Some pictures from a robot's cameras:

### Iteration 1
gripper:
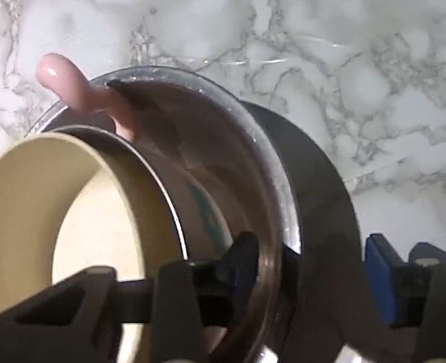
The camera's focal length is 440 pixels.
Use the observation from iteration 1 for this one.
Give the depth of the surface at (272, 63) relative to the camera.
roughly 0.259 metres
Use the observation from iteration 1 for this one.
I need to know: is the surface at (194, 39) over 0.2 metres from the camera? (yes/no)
yes

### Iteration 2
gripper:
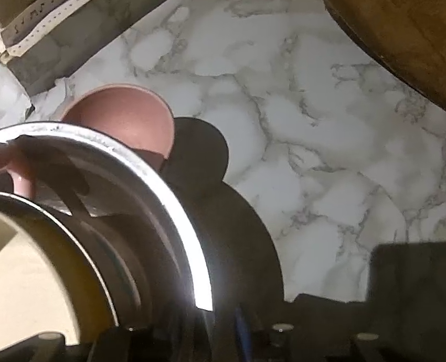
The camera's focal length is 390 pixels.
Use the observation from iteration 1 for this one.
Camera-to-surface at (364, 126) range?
roughly 0.227 metres
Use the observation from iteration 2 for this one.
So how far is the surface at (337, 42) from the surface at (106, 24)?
roughly 0.201 metres
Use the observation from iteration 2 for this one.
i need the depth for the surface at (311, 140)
roughly 0.276 metres
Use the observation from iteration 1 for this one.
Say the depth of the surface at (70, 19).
roughly 0.350 metres
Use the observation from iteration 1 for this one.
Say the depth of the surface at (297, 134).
roughly 0.241 metres
